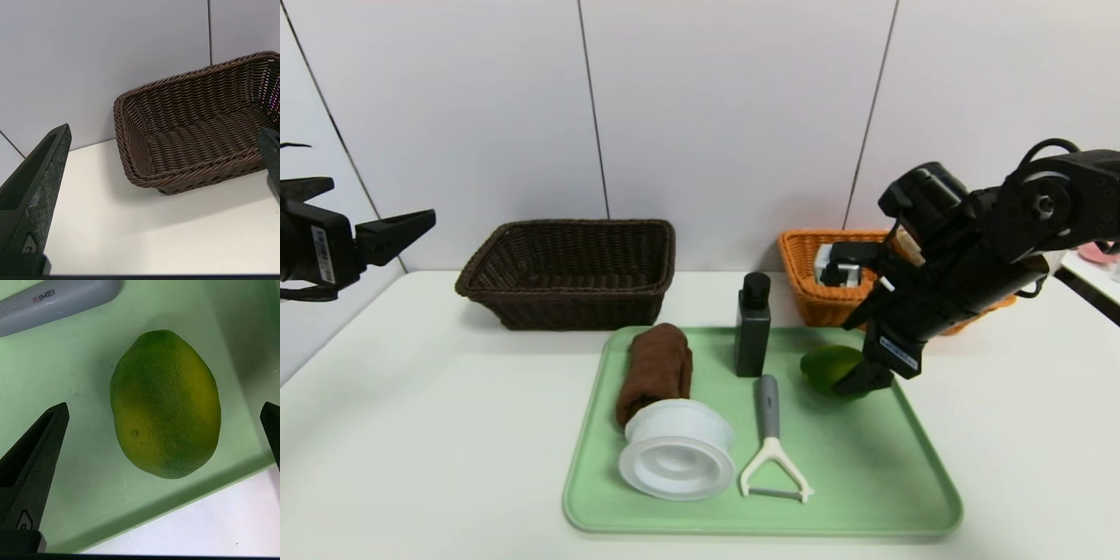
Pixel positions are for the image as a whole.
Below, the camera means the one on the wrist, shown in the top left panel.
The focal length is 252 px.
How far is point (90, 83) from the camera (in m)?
0.424
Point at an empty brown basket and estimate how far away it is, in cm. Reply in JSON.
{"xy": [206, 163], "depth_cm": 31.0}
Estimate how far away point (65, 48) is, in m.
0.375
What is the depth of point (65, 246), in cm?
39.0
